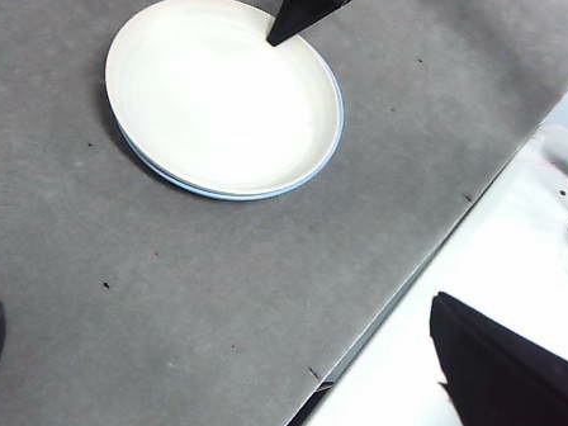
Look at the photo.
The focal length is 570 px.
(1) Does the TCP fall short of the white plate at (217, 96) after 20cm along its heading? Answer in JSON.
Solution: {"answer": true}
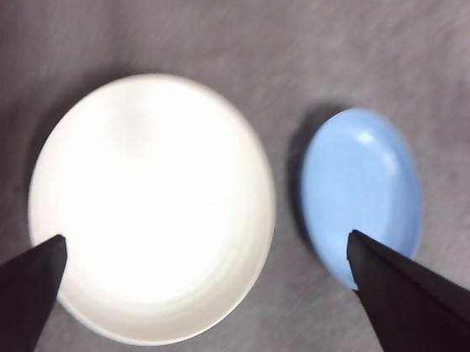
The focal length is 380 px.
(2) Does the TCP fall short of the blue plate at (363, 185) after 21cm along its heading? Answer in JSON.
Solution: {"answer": true}
